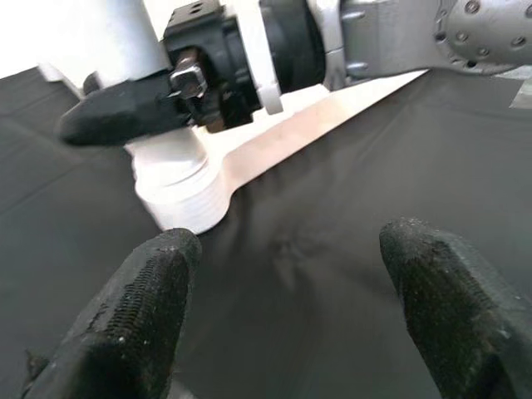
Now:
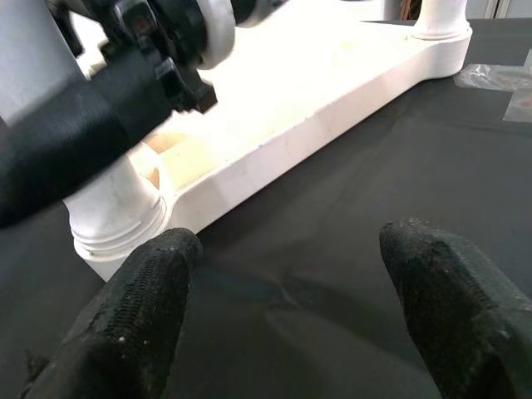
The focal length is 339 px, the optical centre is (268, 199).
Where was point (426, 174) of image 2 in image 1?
[434, 151]
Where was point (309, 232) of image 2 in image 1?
[325, 196]
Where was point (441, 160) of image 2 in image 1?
[449, 139]
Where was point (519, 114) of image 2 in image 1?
[527, 100]
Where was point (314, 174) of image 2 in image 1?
[331, 148]
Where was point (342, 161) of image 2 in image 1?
[357, 138]
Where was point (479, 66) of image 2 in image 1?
hidden
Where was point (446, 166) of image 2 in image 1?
[454, 145]
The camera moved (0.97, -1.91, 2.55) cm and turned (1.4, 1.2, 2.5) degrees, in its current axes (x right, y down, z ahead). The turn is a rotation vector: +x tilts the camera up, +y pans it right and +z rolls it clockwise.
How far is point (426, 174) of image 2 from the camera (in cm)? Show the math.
Same point in image 1: (434, 151)
Lens distortion: small
With the camera's turn undone = (434, 151) rotated by (-1.4, -1.2, -2.5) degrees = (423, 153)
Shift in y = 153 - 174 = -21 px
Pixels from centre = 153 - 199 = -46 px
Depth = (focal length * move down - pixels from centre * move ahead) / shift = (339 * (-1.91) - (-46) * 2.55) / (-21) = (-647.49 - (-117.3)) / (-21) = -530.19 / (-21) = 25.2 cm
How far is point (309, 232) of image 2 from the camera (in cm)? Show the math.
Same point in image 1: (325, 196)
Lens distortion: small
With the camera's turn undone = (325, 196) rotated by (-1.4, -1.2, -2.5) degrees = (318, 202)
Shift in y = 202 - 232 = -30 px
Pixels from centre = 202 - 199 = 3 px
Depth = (focal length * move down - pixels from centre * move ahead) / shift = (339 * (-1.91) - 3 * 2.55) / (-30) = (-647.49 - 7.65) / (-30) = -655.14 / (-30) = 21.8 cm
